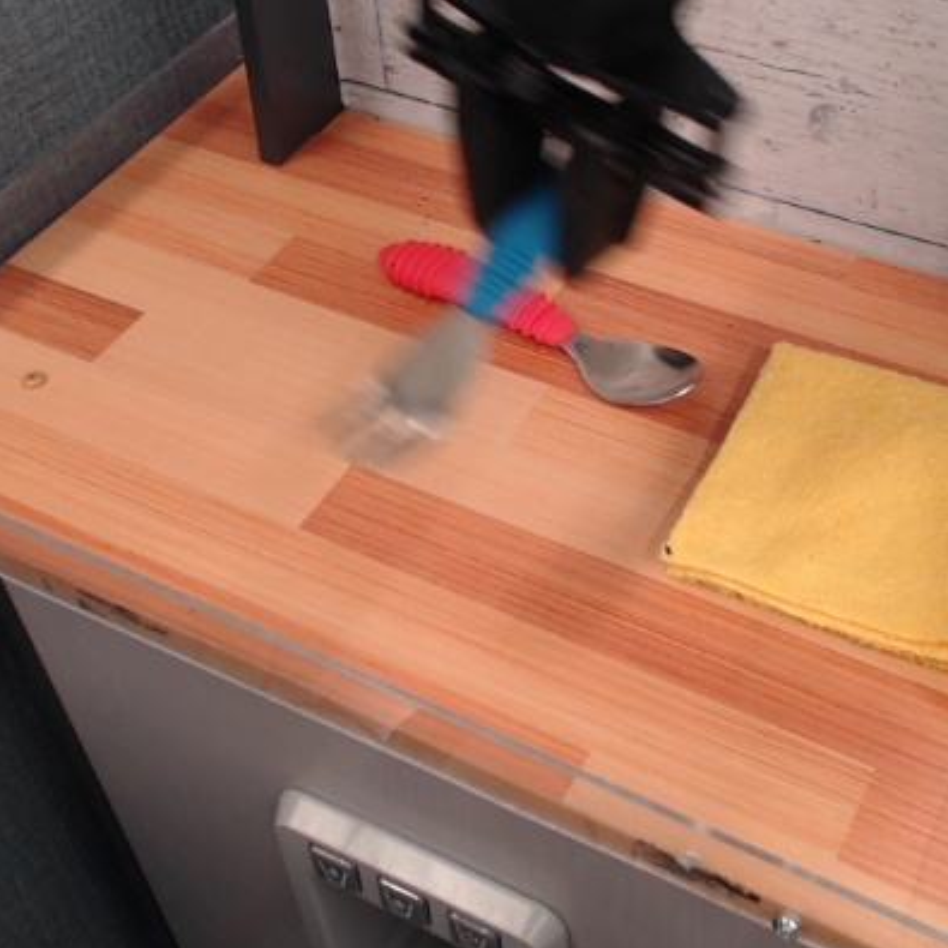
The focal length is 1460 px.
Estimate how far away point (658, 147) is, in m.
0.37
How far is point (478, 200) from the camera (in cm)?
40.6
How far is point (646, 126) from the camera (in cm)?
37.1
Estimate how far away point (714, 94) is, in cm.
35.3
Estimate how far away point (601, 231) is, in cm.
38.5
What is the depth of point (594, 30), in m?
0.35
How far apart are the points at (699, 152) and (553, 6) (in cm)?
5.0
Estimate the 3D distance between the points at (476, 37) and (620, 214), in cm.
6.3
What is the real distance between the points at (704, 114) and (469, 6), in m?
0.07
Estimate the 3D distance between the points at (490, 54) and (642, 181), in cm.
5.3
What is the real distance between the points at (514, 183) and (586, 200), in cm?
4.2
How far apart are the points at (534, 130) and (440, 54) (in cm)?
3.3
